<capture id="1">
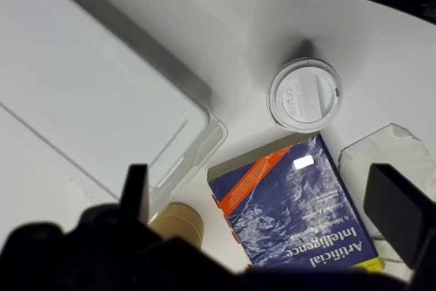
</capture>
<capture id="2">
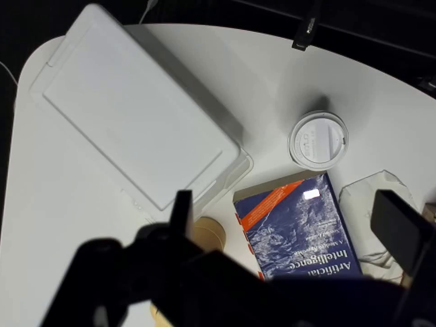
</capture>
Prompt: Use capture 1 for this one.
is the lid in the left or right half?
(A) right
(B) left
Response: (B) left

